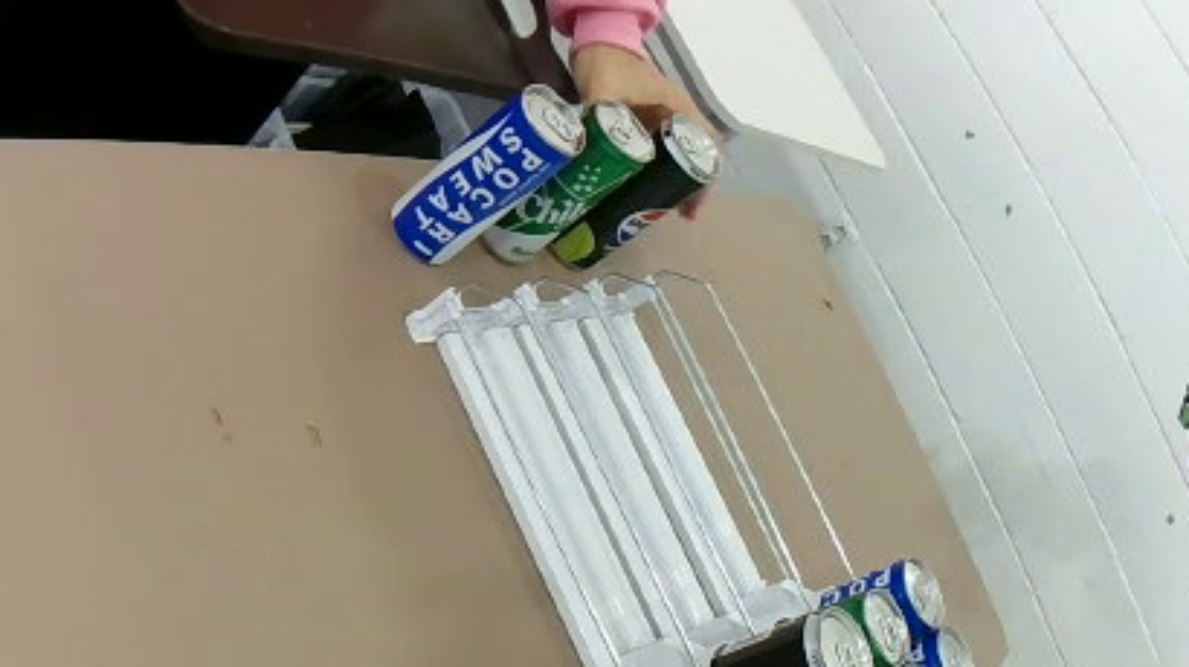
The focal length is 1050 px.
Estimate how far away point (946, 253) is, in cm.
205.5
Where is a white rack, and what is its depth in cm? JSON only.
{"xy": [656, 572], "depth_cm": 70.1}
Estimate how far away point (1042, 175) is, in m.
1.91
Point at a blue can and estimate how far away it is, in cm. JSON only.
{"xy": [532, 134], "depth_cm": 59.9}
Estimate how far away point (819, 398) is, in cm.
102.3
